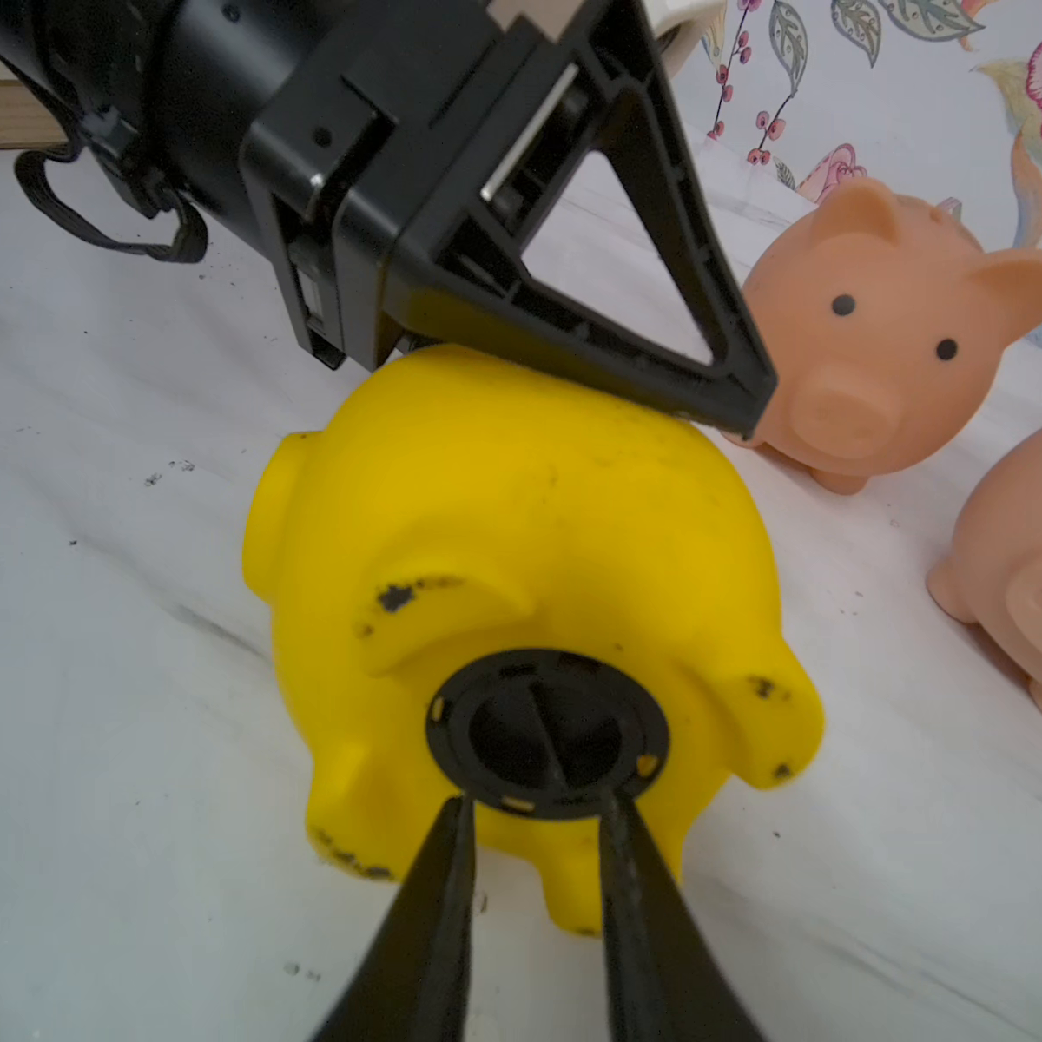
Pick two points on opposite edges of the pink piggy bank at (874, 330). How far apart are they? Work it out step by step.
Physical span ≈ 9.6 cm
Edge pixels: (768, 249), (975, 409)
Span in pixels = √((975 − 768)² + (409 − 249)²) = 262 px
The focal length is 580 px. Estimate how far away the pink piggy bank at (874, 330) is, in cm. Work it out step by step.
Depth = focal length × physical span ÷ span in pixels = 580 × 9.6 ÷ 262 = 21.3 cm
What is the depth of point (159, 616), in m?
0.170
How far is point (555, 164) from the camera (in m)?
0.106
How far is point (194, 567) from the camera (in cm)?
18.2
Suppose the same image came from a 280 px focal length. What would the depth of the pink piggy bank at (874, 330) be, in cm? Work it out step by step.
Depth = focal length × physical span ÷ span in pixels = 280 × 9.6 ÷ 262 = 10.3 cm
